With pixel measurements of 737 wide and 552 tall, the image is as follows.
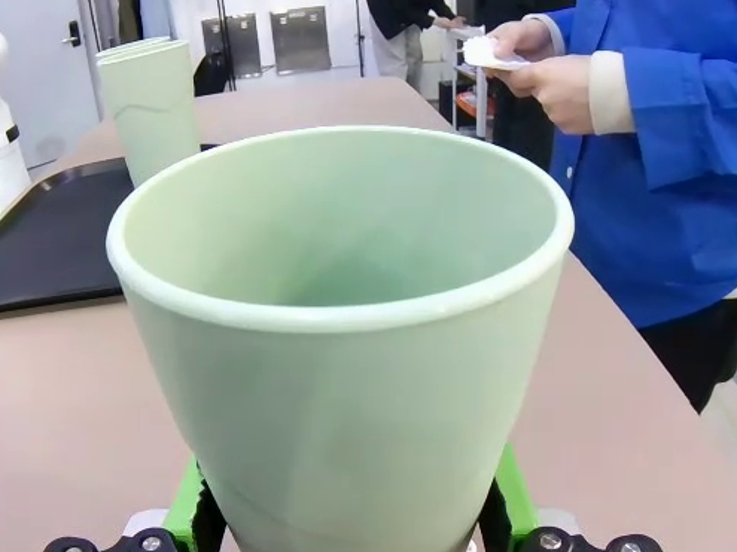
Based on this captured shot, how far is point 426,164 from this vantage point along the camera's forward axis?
11.9cm

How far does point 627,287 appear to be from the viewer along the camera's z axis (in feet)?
1.69

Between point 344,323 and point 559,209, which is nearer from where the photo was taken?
point 344,323

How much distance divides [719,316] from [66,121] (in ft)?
14.93

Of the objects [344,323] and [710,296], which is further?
[710,296]

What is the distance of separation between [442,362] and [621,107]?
42.4cm

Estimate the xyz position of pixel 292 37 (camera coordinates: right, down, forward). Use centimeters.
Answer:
(-56.2, -183.5, 385.0)

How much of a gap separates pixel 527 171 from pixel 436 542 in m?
0.07

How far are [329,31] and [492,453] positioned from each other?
13.930 feet

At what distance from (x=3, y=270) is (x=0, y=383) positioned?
0.579 ft

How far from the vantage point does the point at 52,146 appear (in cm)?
388.1

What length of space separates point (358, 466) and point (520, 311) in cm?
3.2

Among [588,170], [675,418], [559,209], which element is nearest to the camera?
[559,209]

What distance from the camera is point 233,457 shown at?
81 mm

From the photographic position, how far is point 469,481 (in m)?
0.09

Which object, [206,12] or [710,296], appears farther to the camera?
[206,12]

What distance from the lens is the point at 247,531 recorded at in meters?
0.10

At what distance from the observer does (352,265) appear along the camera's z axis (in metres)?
0.13

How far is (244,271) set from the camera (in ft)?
0.40

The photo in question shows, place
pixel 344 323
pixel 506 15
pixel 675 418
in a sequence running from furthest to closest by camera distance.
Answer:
pixel 506 15 > pixel 675 418 > pixel 344 323

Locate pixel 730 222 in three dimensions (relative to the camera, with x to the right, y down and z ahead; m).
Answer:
(0.325, -0.054, 0.410)

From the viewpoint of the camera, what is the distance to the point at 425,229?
0.12 metres

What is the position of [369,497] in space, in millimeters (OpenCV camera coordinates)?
(0, 35, 81)
